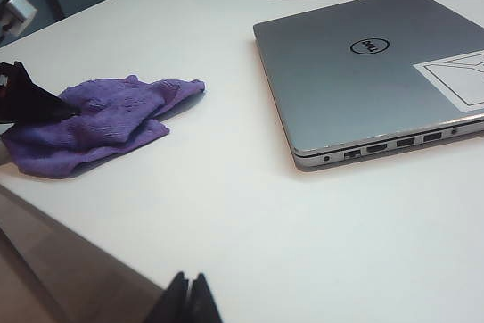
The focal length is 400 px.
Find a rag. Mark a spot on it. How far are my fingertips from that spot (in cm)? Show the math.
Where the fingertips would meet: pixel (191, 289), depth ~ 9.6 cm
Rag: pixel (110, 127), depth ~ 41.5 cm
Forward = object depth - fingertip depth = 41.5 - 9.6 = 31.9 cm
Right of the fingertips ~ -11.4 cm
Down from the fingertips ~ -4.2 cm
Straight-line distance = sqrt(forward**2 + right**2 + down**2) = sqrt(31.9**2 + (-11.4)**2 + (-4.2)**2) = 34.1 cm
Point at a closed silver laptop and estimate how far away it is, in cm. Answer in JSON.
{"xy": [376, 66], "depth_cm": 40.6}
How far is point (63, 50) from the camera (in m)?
0.770
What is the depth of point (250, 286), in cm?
25.2
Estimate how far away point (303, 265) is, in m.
0.256
